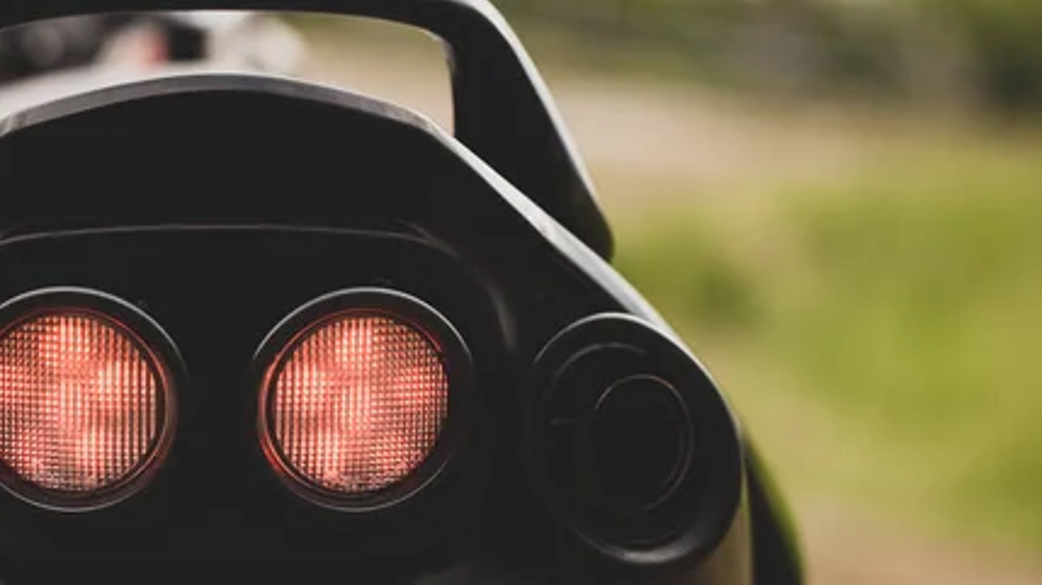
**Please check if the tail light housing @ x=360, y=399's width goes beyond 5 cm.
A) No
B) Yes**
B

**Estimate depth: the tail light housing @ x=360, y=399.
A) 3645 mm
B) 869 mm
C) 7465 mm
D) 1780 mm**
B

